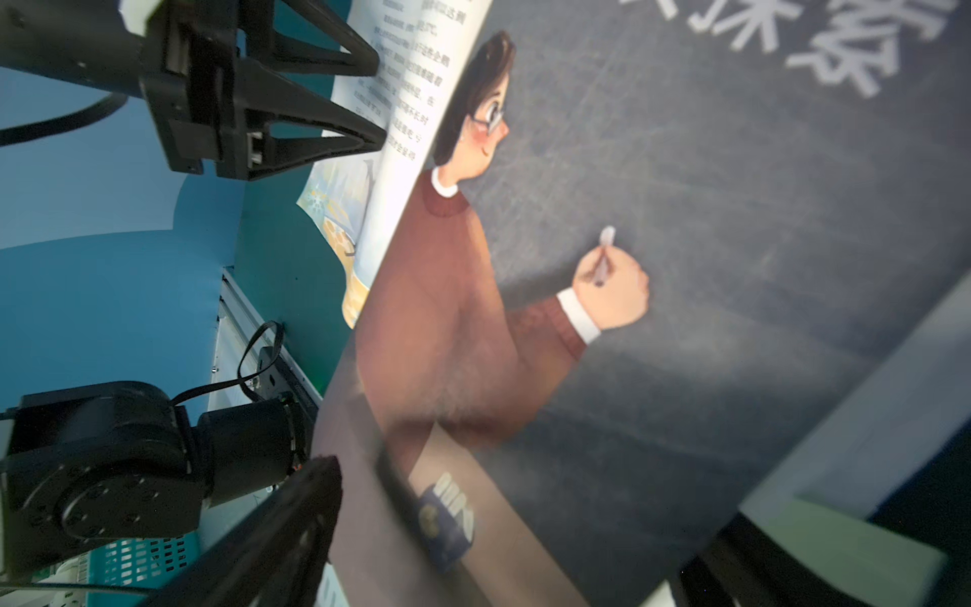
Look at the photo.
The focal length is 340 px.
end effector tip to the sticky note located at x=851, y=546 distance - 3.6 inches
